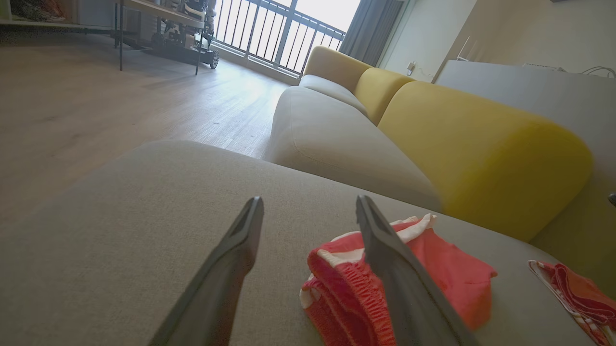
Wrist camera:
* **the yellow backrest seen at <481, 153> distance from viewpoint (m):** 0.758
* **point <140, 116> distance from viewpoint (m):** 1.213
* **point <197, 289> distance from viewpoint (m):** 0.063
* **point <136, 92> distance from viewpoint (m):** 1.424
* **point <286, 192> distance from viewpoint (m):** 0.383
